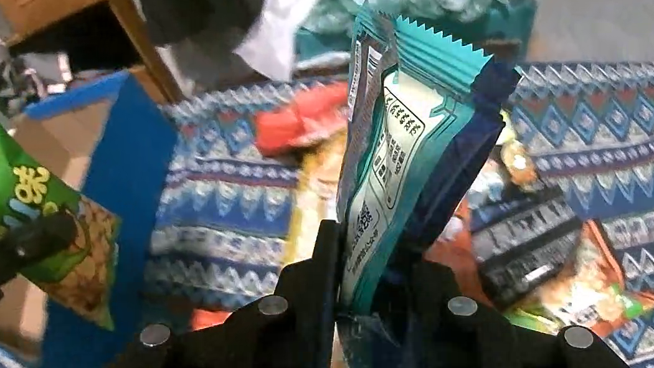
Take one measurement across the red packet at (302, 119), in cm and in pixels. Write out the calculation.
Actual span ≈ 4.7 cm
Edge pixels: (295, 93), (310, 147)
Apparent span = √((310 − 295)² + (147 − 93)²) = 56 px
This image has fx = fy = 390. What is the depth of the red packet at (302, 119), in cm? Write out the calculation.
Distance = focal length × actual span / apparent span = 390 × 4.7 / 56 = 32.7 cm
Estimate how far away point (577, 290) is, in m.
0.193
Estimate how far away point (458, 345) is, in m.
0.069
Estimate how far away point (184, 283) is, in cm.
28.9
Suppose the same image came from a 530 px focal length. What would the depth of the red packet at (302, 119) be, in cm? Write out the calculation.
Distance = focal length × actual span / apparent span = 530 × 4.7 / 56 = 44.5 cm
